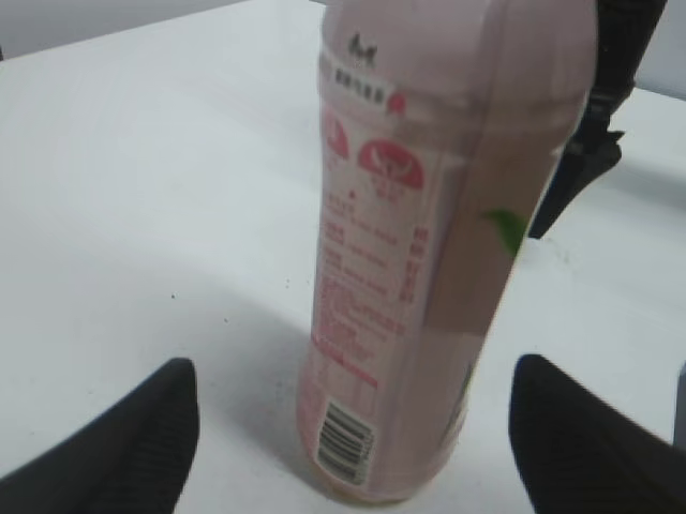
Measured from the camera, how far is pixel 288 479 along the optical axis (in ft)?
0.62

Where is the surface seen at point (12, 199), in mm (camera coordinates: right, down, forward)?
(-171, -22, 272)

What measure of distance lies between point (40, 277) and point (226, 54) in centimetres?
28.4

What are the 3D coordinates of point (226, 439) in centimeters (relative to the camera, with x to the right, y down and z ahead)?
(-4.4, 7.2, 19.4)

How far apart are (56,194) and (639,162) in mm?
379

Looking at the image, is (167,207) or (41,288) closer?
(41,288)

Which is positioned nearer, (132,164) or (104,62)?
(132,164)

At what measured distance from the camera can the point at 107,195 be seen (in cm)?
28.8

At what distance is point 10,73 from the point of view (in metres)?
0.36

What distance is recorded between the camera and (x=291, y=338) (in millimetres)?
234

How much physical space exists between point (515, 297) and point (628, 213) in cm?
12.4

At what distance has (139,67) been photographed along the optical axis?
404 millimetres

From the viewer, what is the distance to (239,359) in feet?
0.73

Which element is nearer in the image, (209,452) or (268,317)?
(209,452)

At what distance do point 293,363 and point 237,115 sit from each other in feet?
0.72

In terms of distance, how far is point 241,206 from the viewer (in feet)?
0.99

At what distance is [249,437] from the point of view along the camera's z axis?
0.644 feet

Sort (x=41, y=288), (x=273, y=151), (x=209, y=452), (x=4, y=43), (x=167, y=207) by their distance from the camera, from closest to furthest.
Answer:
(x=209, y=452) → (x=41, y=288) → (x=167, y=207) → (x=273, y=151) → (x=4, y=43)

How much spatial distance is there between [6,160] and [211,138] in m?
0.12

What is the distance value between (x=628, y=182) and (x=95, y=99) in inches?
14.40

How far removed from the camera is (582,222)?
32.2cm

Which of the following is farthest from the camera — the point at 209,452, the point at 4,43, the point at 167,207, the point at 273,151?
the point at 4,43

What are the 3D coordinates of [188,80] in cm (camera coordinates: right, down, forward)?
(-12.1, -12.3, 40.4)
